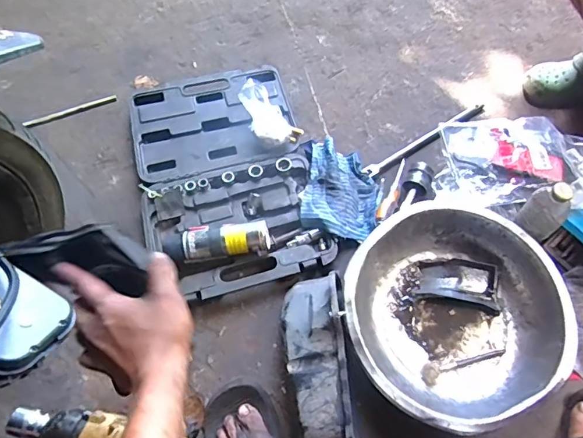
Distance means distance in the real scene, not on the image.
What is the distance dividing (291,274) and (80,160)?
52.8 centimetres

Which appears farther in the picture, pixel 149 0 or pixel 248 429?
pixel 149 0

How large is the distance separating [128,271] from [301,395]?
1.140 ft

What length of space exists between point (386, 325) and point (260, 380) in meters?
0.231

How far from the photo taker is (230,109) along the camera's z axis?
100.7 centimetres

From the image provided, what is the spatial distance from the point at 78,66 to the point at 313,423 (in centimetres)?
96.3

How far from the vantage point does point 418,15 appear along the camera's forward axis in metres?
1.217

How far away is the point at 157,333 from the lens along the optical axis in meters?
0.425

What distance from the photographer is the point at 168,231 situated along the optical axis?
88.8 centimetres

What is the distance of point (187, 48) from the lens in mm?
1151

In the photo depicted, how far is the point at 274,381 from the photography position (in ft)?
2.586

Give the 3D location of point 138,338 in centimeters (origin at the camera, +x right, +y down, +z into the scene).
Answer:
(-13.2, 10.3, 42.5)

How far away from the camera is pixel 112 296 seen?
1.458ft

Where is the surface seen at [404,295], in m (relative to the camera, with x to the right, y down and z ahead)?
(0.208, 0.139, 0.831)

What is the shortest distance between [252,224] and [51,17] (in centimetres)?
86.0

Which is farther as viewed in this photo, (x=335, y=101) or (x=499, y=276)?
(x=335, y=101)

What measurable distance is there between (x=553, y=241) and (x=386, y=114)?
17.84 inches

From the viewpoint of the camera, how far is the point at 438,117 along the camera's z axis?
103.7 centimetres

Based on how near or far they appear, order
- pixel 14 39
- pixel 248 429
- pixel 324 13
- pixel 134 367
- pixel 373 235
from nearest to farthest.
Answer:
pixel 134 367 → pixel 14 39 → pixel 248 429 → pixel 373 235 → pixel 324 13

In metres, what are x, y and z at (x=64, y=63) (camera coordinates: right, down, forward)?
(-0.537, -0.374, 1.133)

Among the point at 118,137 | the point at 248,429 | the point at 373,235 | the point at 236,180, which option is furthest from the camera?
the point at 118,137

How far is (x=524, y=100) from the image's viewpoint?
106.2 cm

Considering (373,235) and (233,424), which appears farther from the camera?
(373,235)
